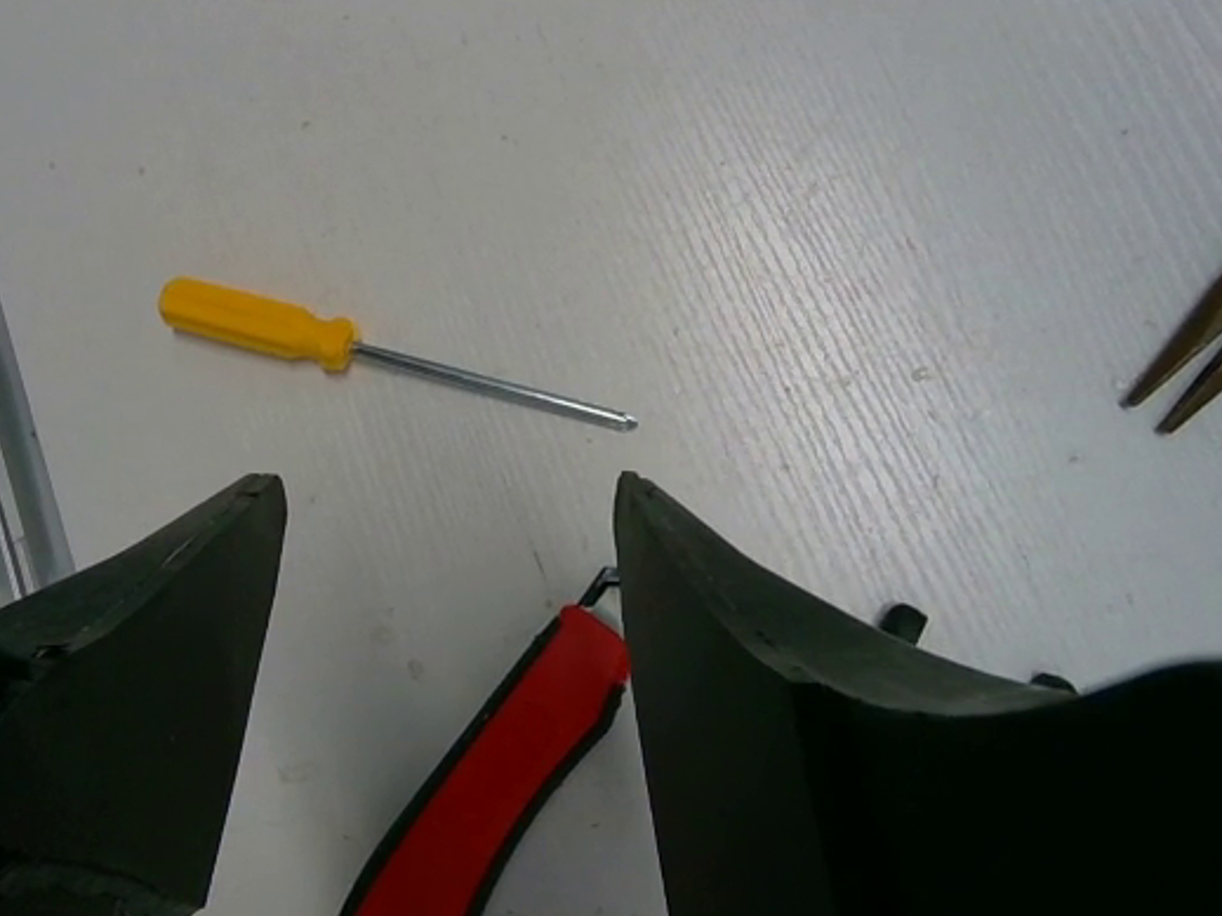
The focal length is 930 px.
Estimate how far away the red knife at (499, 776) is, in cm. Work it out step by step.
Real size ≈ 3.1 cm
Edge pixels: (452, 746), (543, 805)
Size in the image = √((543 − 452)² + (805 − 746)²) = 108 px
Distance = focal length × real size / size in the image = 930 × 3.1 / 108 = 26.7 cm
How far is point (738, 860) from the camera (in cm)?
8.1
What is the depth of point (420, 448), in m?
0.303
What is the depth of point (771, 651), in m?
0.080
